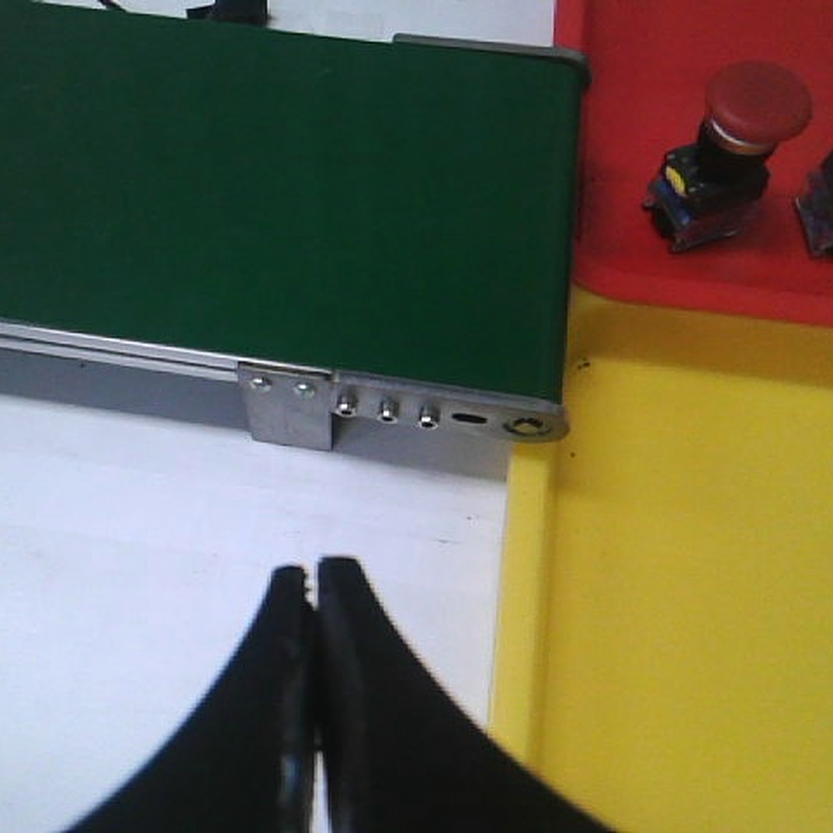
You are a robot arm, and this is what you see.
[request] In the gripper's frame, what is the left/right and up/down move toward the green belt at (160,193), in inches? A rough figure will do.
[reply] Left: 2in, then up: 1in.
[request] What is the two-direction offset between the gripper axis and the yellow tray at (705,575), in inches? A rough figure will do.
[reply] Right: 6in, then down: 4in.
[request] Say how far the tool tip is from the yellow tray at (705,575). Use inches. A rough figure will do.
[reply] ~10in.
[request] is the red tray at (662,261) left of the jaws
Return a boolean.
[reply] False
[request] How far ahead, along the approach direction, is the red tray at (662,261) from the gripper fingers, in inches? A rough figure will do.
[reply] ~11in.
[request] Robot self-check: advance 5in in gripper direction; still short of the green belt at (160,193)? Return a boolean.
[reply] True
